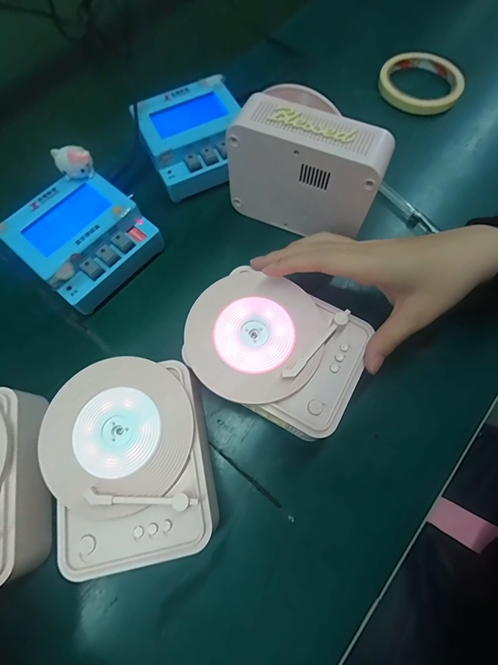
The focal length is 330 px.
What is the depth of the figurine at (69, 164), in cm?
28.6
